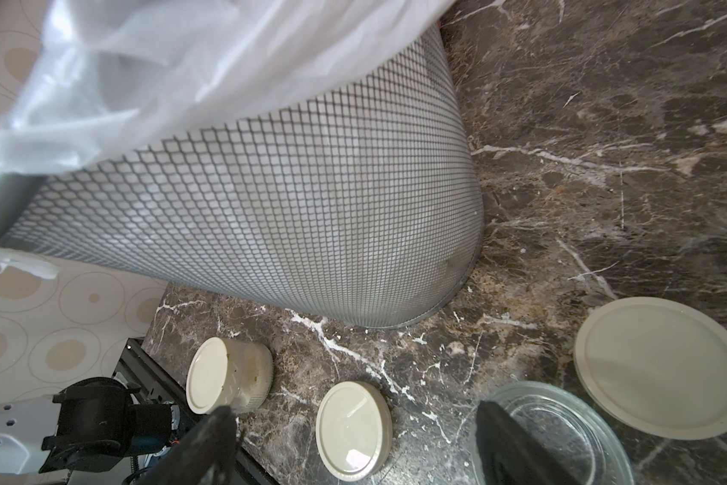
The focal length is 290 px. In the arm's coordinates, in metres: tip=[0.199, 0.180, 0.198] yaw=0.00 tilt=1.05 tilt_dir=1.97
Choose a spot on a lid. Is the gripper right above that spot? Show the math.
Lid: pixel (663, 368)
Where the gripper would land: (486, 414)
Offset right in the picture ≈ 0.113 m
Offset up in the picture ≈ 0.025 m
Picture right, in the arm's axes = (cos(yaw), sin(yaw)) = (cos(0.00), sin(0.00)) = (1.000, 0.000)
Picture up, in the arm's axes = (-sin(yaw), cos(yaw)) = (0.000, 1.000)
Move = offset right * picture right + offset up * picture up = 0.113 * (1.000, 0.000) + 0.025 * (0.000, 1.000) = (0.113, 0.025) m
Goal = tip + move = (0.199, 0.180) + (0.113, 0.025) = (0.312, 0.205) m
Distance to move = sqrt(0.113^2 + 0.025^2) = 0.116 m
Lined up (within 0.02 m)? 0.116 >= 0.02, so no
